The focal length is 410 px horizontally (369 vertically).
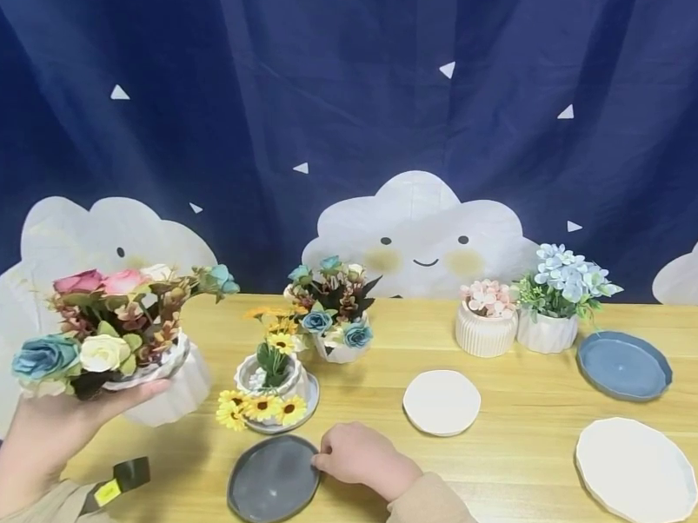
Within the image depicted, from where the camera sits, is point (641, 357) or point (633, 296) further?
point (633, 296)

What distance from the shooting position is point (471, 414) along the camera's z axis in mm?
544

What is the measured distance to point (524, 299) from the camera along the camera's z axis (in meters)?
0.574

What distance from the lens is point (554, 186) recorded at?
0.579 m

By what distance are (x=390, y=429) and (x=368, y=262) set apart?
310mm

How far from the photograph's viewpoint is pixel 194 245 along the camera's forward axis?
31.29 inches

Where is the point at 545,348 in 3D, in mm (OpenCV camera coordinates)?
(309, 154, 605)

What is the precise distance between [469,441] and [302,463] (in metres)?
0.215

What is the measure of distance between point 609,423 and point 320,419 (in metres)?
0.385

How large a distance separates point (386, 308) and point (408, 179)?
0.268 meters

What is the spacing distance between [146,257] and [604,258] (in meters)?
0.777

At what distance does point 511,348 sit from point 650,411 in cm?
21.2

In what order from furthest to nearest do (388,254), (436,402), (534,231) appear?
(388,254) → (534,231) → (436,402)

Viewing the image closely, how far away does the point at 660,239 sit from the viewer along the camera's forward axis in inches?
23.18

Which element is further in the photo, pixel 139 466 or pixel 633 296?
pixel 633 296

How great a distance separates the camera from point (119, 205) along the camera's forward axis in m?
0.705

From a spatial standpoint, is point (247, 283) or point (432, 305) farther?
point (247, 283)

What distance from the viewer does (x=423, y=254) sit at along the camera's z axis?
27.89 inches

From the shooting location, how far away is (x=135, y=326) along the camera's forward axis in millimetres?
397

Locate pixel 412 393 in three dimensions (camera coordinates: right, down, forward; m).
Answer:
(0.089, 0.208, 0.573)

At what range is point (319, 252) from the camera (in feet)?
2.452

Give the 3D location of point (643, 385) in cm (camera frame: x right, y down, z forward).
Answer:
(43.2, 20.6, 53.8)

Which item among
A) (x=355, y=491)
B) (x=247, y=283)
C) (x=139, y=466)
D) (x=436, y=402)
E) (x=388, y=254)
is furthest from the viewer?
(x=247, y=283)
